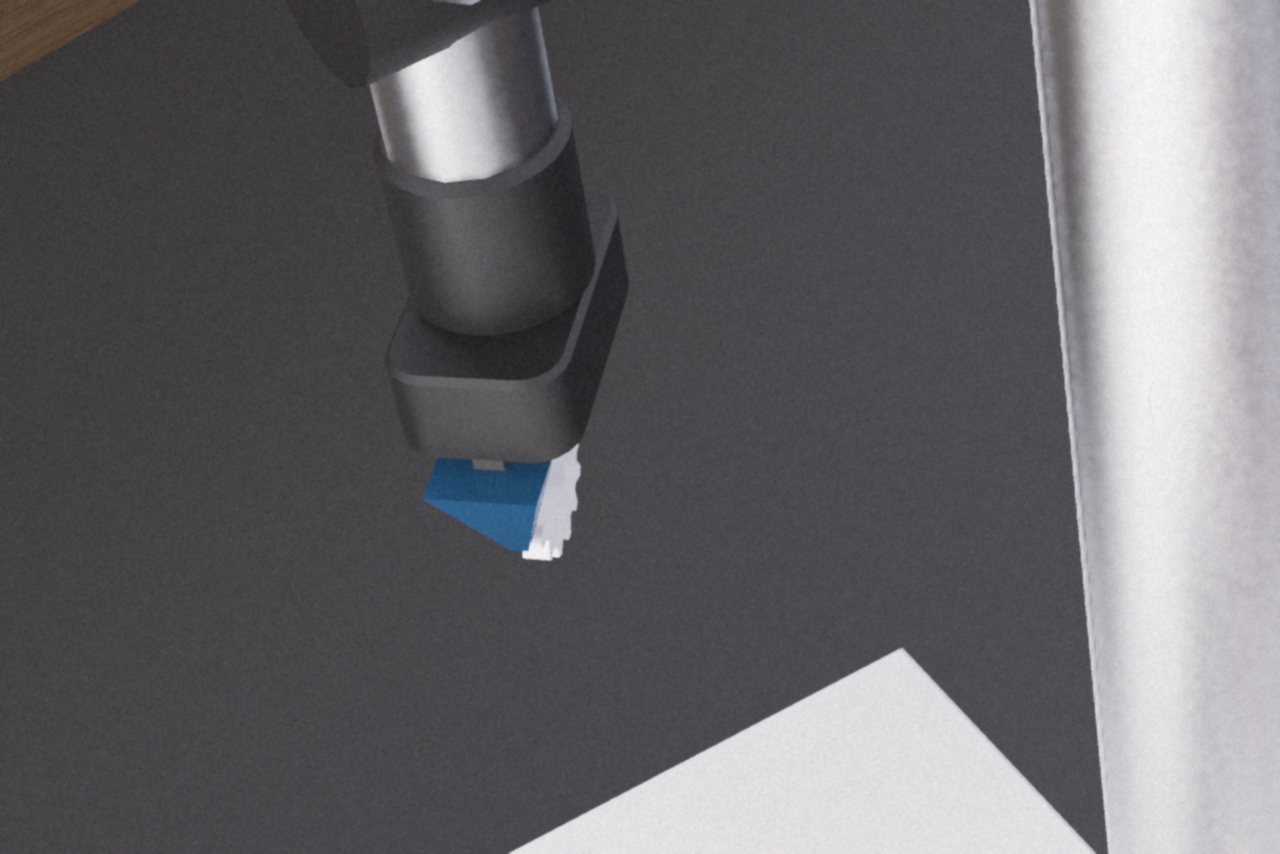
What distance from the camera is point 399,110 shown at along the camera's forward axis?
2.039 feet

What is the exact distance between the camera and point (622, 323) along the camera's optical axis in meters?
2.40

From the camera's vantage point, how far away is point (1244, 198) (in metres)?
0.31

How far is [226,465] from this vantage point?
2336 millimetres

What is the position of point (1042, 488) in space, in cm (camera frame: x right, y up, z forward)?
(37.9, -5.8, 207.2)

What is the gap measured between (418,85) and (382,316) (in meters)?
1.90

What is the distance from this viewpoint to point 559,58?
287.7 cm

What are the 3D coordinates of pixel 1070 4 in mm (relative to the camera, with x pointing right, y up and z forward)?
(60, 59, 307)

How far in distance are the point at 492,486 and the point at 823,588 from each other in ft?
4.47

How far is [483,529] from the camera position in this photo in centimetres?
70.8

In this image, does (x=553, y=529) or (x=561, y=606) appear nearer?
(x=553, y=529)

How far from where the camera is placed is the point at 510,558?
2137mm

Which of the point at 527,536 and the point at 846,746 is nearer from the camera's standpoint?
the point at 527,536

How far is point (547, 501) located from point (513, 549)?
0.02 metres

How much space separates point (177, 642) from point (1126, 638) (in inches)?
72.39

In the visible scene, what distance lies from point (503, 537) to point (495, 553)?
143.8 centimetres

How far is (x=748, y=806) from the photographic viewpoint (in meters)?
0.79

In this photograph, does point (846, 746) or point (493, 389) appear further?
point (846, 746)

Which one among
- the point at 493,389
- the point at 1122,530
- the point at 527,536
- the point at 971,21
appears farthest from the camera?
the point at 971,21

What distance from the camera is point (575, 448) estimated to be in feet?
2.53

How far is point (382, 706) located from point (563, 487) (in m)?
1.29

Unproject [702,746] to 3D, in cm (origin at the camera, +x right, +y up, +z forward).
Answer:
(5.4, -27.6, 190.1)

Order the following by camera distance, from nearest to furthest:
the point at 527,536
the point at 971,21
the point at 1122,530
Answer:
1. the point at 1122,530
2. the point at 527,536
3. the point at 971,21
